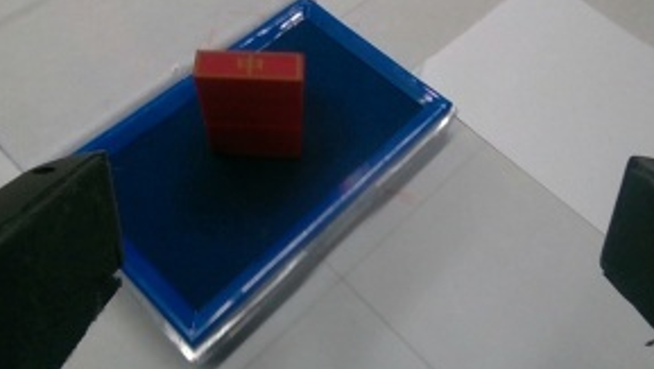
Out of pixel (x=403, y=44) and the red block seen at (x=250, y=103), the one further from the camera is pixel (x=403, y=44).
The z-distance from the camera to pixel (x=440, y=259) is 18.1 cm.
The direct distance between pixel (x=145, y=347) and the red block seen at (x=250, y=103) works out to 8.7 cm.
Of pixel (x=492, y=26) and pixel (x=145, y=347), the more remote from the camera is pixel (x=492, y=26).
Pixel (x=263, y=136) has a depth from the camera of 17.1 cm.
